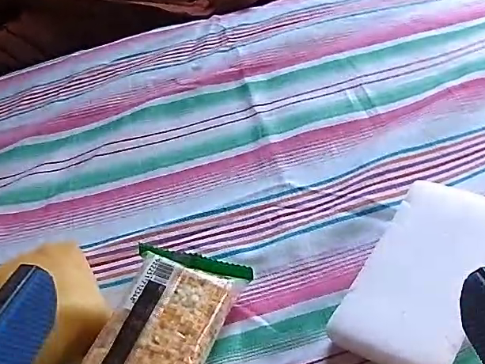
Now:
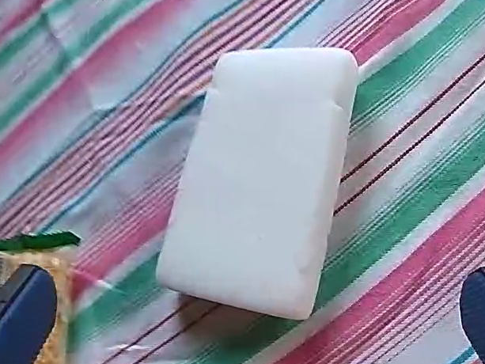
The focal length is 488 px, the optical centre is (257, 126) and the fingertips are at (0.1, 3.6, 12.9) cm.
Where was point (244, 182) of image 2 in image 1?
[422, 275]
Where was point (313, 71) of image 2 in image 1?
out of view
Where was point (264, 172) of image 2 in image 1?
[438, 272]
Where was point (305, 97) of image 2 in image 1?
[477, 230]
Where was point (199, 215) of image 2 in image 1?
[375, 289]
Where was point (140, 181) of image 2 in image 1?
[314, 252]
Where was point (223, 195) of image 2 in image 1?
[398, 280]
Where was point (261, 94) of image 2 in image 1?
[443, 218]
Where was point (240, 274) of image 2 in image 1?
[397, 340]
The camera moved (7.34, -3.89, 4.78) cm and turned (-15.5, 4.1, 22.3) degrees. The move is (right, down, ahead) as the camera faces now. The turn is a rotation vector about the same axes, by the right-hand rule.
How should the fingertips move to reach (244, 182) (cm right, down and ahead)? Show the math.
In image 1: (422, 275)
Lens distortion: too large to triangulate
Depth by eye ≈ 16.8 cm
Right of the camera = (x − centre x) × depth ÷ focal length = (244 − 257) × 16.8 ÷ 488 = -0.4 cm
Down from the camera = (y − centre y) × depth ÷ focal length = (182 − 126) × 16.8 ÷ 488 = 1.9 cm
From the fingertips = (right, down, depth) − fingertips = (-0.4, 1.9, 16.8) − (0.1, 3.6, 12.9) = (-0.5, -1.7, 3.9) cm
Would the fingertips close on that exact spot? no
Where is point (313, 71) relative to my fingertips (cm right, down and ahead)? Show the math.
In image 1: out of view, so can't triangulate
Depth by eye ≈ 17.6 cm
Right of the camera = (x − centre x) × depth ÷ focal length = (313 − 257) × 17.6 ÷ 488 = 2.0 cm
Down from the camera = (y − centre y) × depth ÷ focal length = (71 − 126) × 17.6 ÷ 488 = -2.0 cm
From the fingertips = (right, down, depth) − fingertips = (2.0, -2.0, 17.6) − (0.1, 3.6, 12.9) = (1.9, -5.6, 4.7) cm
Would the fingertips close on that exact spot? no
